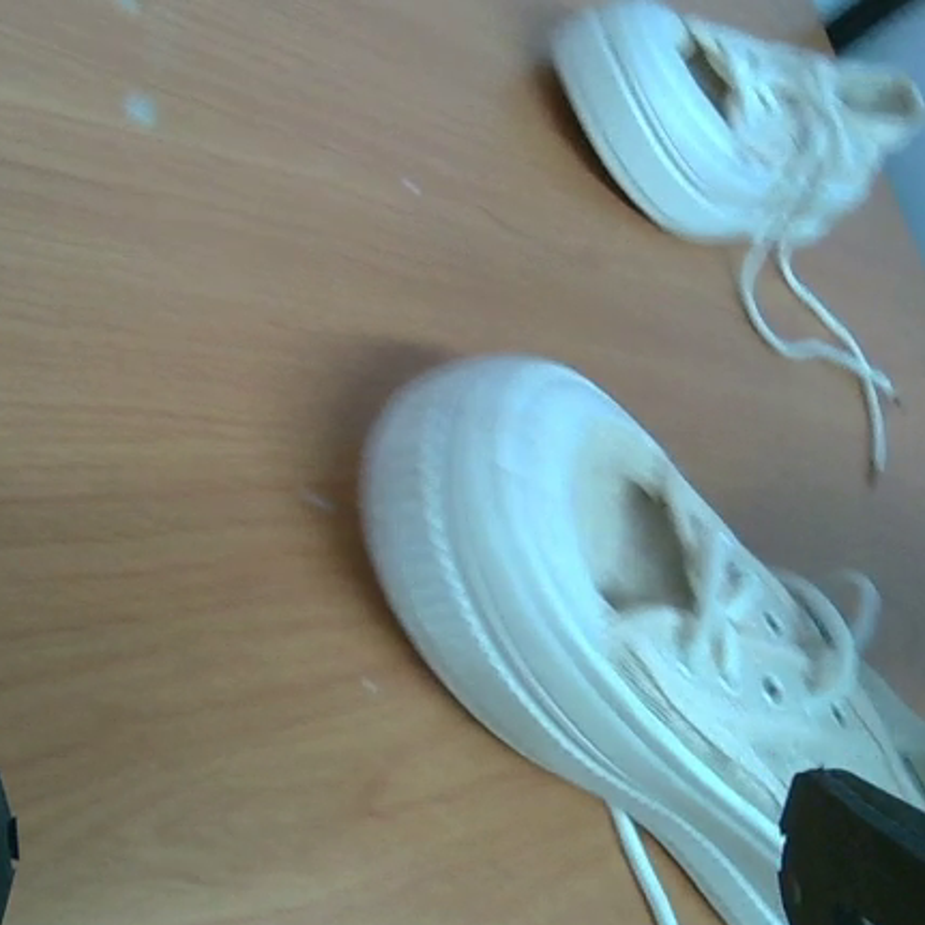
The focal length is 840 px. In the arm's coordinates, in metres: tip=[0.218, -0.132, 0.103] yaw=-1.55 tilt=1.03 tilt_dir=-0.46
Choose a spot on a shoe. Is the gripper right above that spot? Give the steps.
Shoe: pixel (732, 134)
Where the gripper would land: (103, 853)
Error right in the picture ≈ 0.221 m
Error up in the picture ≈ 0.304 m
Picture right, in the arm's axes = (cos(yaw), sin(yaw)) = (cos(-1.55), sin(-1.55)) = (0.021, -1.000)
Picture up, in the arm's axes = (-sin(yaw), cos(yaw)) = (1.000, 0.021)
Move = error right · picture right + error up · picture up = 0.221 · (0.021, -1.000) + 0.304 · (1.000, 0.021) = (0.309, -0.215) m
Target = tip + move = (0.218, -0.132) + (0.309, -0.215) = (0.527, -0.347) m
Length of the move = √(0.309² + (-0.215)²) = 0.376 m
Lined up (within 0.02 m)? 0.376 ≥ 0.02, so no
